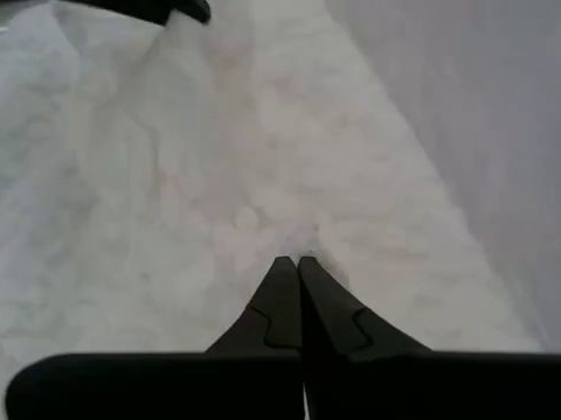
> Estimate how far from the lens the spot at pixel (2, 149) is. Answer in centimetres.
20.2
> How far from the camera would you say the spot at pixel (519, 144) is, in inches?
7.6
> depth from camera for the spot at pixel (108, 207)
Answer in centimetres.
19.7
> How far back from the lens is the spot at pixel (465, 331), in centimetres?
16.1
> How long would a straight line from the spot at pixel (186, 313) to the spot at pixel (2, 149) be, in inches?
5.6
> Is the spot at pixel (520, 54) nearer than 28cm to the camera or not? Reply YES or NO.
YES
